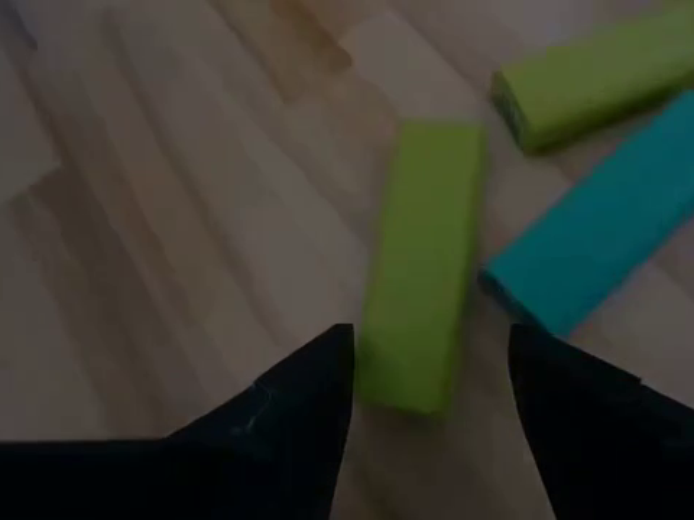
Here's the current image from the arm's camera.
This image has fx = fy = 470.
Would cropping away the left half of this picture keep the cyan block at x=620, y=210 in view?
Yes

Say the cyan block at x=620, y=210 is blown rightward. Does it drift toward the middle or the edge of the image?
The edge

